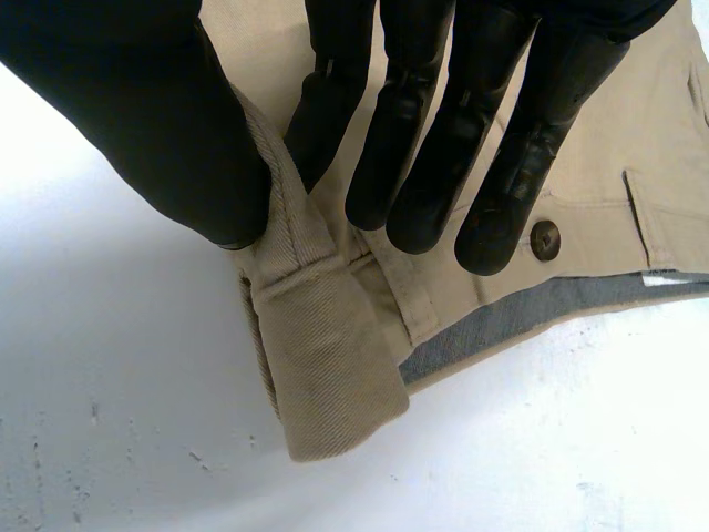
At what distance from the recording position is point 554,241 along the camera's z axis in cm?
22.1

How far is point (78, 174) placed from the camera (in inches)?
5.54

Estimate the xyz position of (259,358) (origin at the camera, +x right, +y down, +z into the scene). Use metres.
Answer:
(-0.029, 0.031, 0.141)

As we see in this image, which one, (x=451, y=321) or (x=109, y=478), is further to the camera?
(x=451, y=321)

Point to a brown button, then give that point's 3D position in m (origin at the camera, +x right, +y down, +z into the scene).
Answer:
[543,237], at (0.097, -0.012, 0.219)

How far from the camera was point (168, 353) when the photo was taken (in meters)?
0.139

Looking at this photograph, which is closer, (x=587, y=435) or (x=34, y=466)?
(x=34, y=466)

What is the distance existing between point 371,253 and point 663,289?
0.181 m

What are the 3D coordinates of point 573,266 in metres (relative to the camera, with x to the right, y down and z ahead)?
(0.113, 0.002, 0.221)

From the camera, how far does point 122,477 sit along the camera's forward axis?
0.419 ft

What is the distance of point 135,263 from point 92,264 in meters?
0.012

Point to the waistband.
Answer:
(334, 355)

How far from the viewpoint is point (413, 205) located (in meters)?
0.121

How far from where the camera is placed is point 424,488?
16.1 centimetres

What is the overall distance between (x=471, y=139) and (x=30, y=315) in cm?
13.8

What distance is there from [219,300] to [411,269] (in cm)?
7.5

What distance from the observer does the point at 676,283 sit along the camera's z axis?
243 millimetres

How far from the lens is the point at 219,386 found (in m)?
0.143

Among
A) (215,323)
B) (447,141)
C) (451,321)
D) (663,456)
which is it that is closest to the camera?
(447,141)
